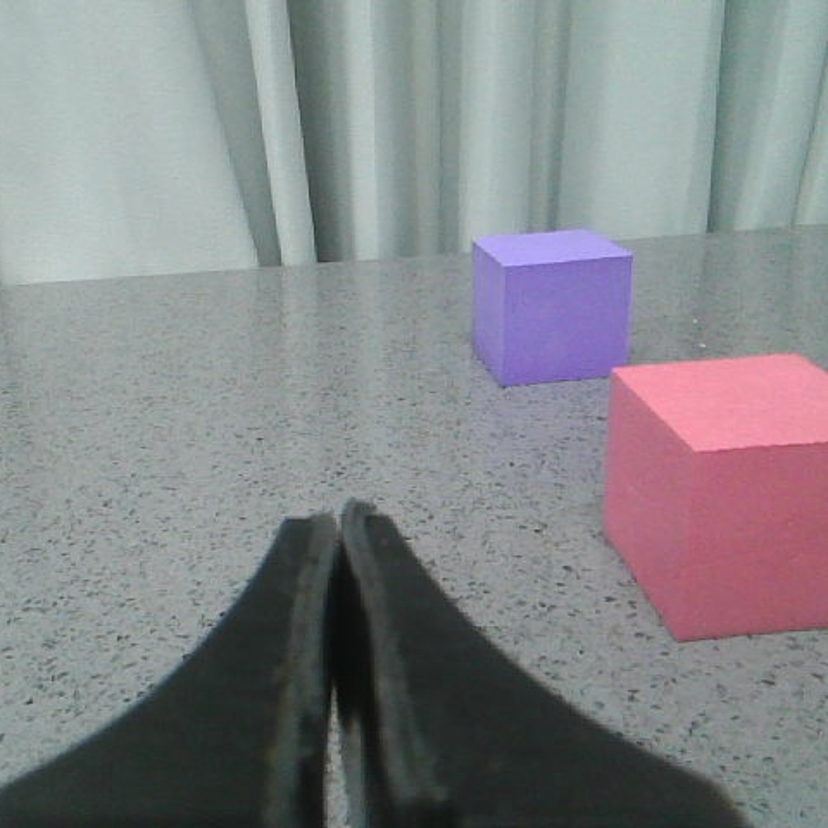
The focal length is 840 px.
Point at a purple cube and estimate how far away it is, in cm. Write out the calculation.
Position in the image: (552, 292)
Endpoints: (474, 309), (627, 306)
Apparent size = √((627 − 474)² + (309 − 306)²) = 153 px
True size ≈ 7.5 cm
Distance from the camera = focal length × true size / apparent size = 840 × 7.5 / 153 = 41.2 cm
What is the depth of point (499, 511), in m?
0.30
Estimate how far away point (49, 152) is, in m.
0.62
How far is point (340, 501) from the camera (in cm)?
31.4
